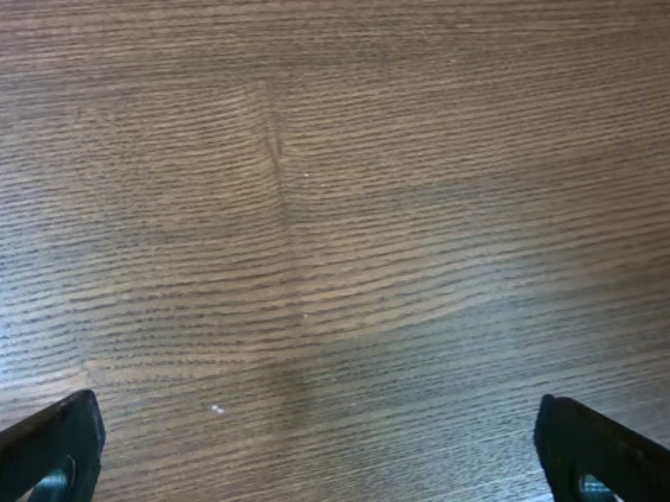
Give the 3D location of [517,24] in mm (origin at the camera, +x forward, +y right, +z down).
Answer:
(196, 79, -99)

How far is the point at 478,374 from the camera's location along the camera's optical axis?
0.580 feet

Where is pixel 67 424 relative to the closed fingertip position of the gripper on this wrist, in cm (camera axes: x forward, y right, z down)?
(-1.4, -4.7, -0.3)

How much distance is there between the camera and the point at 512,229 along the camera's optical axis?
18.5 centimetres

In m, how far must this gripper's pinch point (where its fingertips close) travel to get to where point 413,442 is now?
0.089

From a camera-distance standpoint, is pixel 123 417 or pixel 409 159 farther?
pixel 409 159

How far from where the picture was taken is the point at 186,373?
0.519 feet

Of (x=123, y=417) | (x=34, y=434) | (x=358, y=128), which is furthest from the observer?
(x=358, y=128)

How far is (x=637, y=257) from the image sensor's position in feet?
0.636

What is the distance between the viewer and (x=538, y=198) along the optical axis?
0.619 feet

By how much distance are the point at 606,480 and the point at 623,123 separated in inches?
7.00

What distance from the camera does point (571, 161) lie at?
0.193 meters

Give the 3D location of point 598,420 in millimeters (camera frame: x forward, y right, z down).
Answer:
(78, 46, 29)

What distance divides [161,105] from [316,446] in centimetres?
13.7

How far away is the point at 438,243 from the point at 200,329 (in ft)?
0.315

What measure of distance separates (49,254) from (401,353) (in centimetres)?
13.0

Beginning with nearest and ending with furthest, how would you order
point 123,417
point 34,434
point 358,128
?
point 34,434 → point 123,417 → point 358,128

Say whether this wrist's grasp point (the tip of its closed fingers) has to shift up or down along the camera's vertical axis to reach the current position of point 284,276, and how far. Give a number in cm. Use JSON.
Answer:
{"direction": "up", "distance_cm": 2.5}

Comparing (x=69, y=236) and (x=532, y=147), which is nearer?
(x=69, y=236)

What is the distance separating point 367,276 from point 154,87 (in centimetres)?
10.7

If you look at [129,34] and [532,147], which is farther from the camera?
[532,147]

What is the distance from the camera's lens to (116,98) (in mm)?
163

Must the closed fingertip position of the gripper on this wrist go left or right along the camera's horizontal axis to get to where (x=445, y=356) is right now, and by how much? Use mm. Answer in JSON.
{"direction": "right", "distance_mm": 44}

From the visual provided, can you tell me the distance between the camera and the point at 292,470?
0.161 meters

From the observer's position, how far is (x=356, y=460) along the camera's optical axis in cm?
16.5

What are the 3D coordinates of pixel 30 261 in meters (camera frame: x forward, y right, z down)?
(0.153, -0.104, 0.004)

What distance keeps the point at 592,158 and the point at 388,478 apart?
0.515ft
